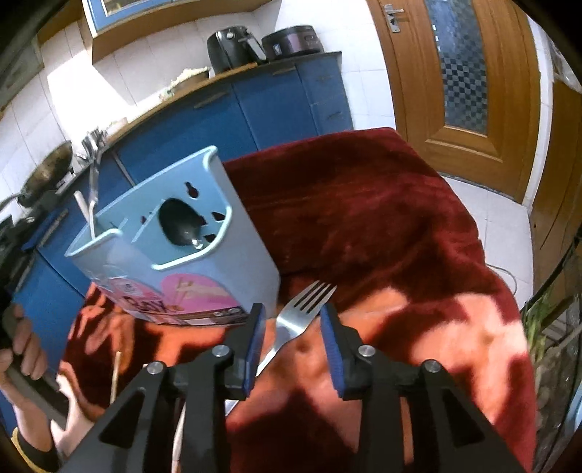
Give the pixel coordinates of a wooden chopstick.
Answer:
(115,374)

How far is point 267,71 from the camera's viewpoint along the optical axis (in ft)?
2.228

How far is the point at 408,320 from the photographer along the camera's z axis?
0.118 metres

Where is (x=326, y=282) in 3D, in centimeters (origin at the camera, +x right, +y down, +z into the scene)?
(2.8, 2.4, 18.0)

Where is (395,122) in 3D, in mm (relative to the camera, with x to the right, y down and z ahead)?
(604, -755, 1030)

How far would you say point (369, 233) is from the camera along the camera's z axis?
177 millimetres

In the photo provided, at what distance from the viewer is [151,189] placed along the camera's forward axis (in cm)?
14.6

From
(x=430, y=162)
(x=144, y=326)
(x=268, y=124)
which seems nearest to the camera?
(x=144, y=326)

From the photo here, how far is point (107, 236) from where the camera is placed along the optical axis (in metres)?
0.095

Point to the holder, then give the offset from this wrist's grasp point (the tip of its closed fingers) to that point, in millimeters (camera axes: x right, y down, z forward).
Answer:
(204, 269), offset (-50, -27, -11)

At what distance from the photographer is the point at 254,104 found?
28.22 inches

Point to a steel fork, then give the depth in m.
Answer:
(301, 312), 0.152 m

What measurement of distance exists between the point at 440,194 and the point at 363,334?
150 millimetres

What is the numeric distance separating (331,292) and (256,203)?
15.1 cm

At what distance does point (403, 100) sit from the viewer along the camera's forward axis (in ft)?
2.937

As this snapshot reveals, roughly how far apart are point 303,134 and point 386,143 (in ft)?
2.675

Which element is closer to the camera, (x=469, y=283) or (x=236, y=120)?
(x=469, y=283)

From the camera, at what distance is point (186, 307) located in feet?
0.490

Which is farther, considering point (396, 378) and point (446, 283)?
point (446, 283)

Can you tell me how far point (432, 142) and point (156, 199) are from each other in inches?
52.66

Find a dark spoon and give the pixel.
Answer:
[181, 226]
